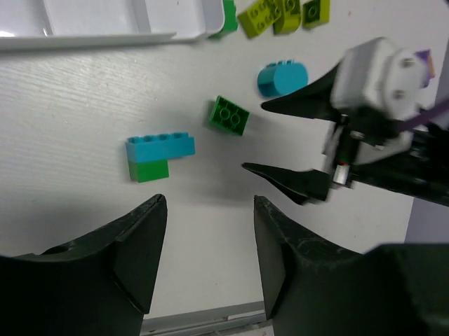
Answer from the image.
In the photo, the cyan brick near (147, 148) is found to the left of the gripper.
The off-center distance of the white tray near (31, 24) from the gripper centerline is 5.9 inches left.
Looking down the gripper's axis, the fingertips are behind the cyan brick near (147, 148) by 4.0 inches.
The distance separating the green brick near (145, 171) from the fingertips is 5.4 inches.
